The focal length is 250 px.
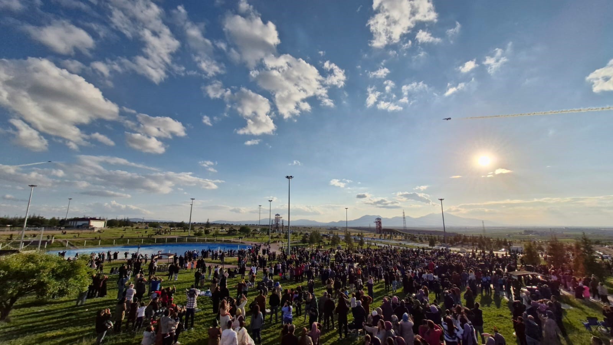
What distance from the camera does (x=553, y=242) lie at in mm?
26422

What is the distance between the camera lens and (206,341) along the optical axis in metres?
9.51

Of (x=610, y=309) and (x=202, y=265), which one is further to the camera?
(x=202, y=265)

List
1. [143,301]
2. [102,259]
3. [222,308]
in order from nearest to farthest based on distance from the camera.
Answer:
[222,308] < [143,301] < [102,259]

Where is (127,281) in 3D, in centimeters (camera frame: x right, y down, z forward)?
(-1193, 730, 1669)

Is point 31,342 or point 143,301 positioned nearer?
point 31,342

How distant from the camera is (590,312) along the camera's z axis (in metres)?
13.8

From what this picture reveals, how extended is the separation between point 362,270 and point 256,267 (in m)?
9.15

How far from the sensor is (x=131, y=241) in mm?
47812

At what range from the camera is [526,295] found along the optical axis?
41.7 ft

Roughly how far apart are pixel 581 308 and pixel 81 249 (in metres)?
56.3

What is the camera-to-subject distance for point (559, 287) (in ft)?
59.5

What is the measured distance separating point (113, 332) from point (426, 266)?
69.8 feet

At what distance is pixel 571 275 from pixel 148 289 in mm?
32369

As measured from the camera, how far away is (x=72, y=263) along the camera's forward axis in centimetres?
1366

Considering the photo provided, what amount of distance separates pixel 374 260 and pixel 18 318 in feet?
83.9

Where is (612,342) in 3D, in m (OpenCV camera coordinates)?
(8.41, 4.68, 6.86)

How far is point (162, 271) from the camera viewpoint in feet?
77.2

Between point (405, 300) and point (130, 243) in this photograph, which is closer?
point (405, 300)

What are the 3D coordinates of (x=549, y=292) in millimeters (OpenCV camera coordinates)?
(13677, 6768, 14086)

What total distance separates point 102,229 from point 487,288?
84377 millimetres

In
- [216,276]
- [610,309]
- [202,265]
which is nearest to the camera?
[610,309]

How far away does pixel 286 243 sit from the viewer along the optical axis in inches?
2223
